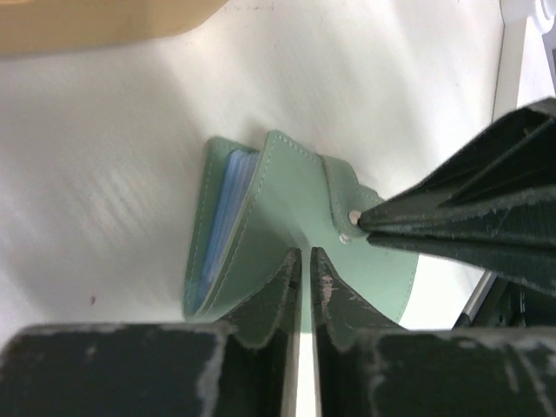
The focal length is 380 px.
Input: how far behind the point at <2, 44>, depth-wise, is the point at <325, 62>? Give it in m. Answer in a sentence.
Output: The distance from the camera to the point at <325, 62> exceeds that to the point at <2, 44> by 0.085 m.
Input: Check: the point at <420, 185> nearer than 0.1 m to camera?
Output: no
Input: Which one is farther, camera-wise: the point at <550, 84> or the point at <451, 148>? Answer in a sentence.
Output: Looking at the point at <550, 84> and the point at <451, 148>, the one further back is the point at <550, 84>.
Input: What's the as-the-crow-flies distance from the point at <451, 148> to the point at <363, 189>? Give it in m. Answer in a sentence.
Output: The distance separating the point at <451, 148> and the point at <363, 189> is roughly 0.125 m.
Input: Of the two, the point at <363, 189> and the point at <461, 316>, which is closest to the camera? Answer in a sentence.
Output: Between the point at <363, 189> and the point at <461, 316>, the lens is nearest to the point at <363, 189>.
Input: Quick check: how far is the point at <420, 185> from the point at <550, 84>? Give it in m. Answer in a sentence.
Output: A string stretched from the point at <420, 185> to the point at <550, 84> would measure 0.341 m.
